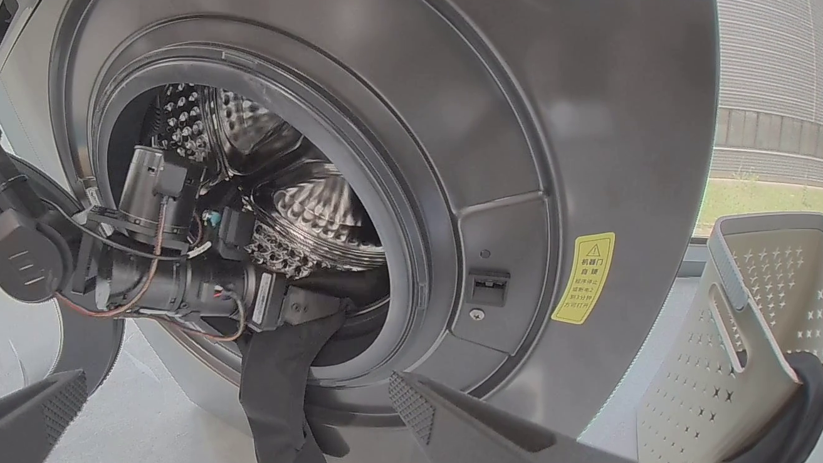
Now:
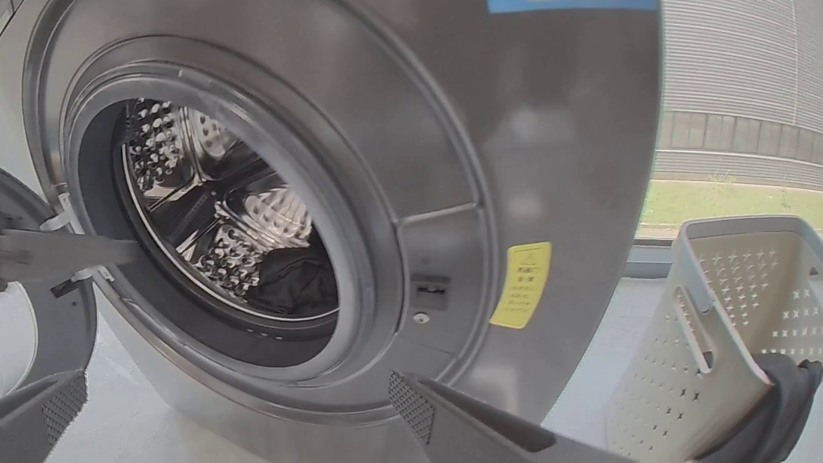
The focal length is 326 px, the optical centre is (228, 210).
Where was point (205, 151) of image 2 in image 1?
[232, 146]
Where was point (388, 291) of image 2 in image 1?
[443, 285]
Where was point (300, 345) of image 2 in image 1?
[343, 343]
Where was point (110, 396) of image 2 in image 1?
[133, 394]
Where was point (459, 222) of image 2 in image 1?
[521, 211]
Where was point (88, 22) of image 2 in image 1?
[120, 6]
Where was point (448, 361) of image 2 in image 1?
[500, 360]
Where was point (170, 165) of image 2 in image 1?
[196, 159]
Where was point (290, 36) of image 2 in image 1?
[345, 12]
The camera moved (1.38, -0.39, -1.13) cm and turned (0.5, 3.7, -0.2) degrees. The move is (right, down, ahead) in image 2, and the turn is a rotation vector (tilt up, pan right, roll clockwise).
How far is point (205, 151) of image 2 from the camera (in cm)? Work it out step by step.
In image 1: (232, 146)
Lens distortion: small
Without the rotation = (232, 146) rotated by (-0.5, -3.7, 0.2) degrees = (211, 149)
Parallax in x = 211 - 205 = 6 px, too small to triangulate
Depth by eye: about 63.7 cm
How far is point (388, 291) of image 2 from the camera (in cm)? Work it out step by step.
In image 1: (443, 285)
Lens distortion: too large to triangulate
Depth by eye: about 18.1 cm
